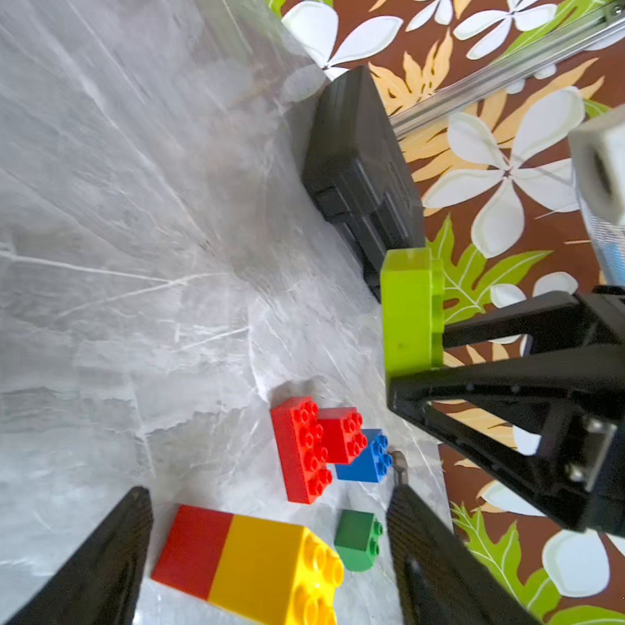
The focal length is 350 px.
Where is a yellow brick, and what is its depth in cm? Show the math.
Position in the image: (280, 574)
Edge pixels: (219, 564), (339, 585)
Span in pixels = sqrt((339 - 219)^2 + (585 - 564)^2) = 122 px
Physical span: about 5.0 cm
Distance from the camera = focal length * physical span / span in pixels = 350 * 5.0 / 122 = 14.3 cm
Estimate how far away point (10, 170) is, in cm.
14.7
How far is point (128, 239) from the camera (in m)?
0.187
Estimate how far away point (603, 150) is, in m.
0.105
